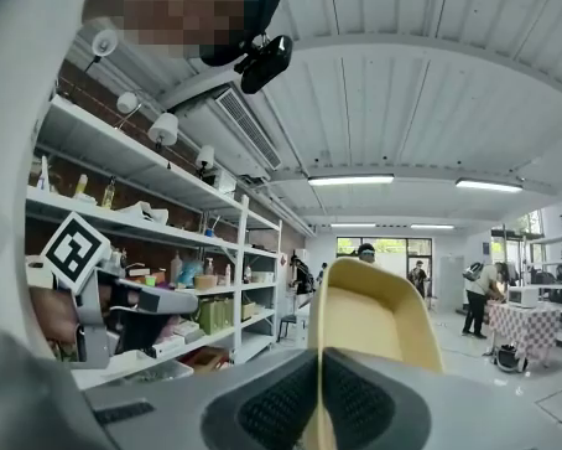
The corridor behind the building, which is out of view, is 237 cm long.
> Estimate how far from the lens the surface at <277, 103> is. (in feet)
6.4
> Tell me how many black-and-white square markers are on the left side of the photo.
One.
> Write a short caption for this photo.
A gripper holds up a pale yellow container in a bright workshop lined with white shelves.
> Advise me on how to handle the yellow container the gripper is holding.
Grip its rim firmly and keep it level.
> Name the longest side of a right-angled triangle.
The hypotenuse.
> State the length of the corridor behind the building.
The corridor behind the building is 237 cm long.
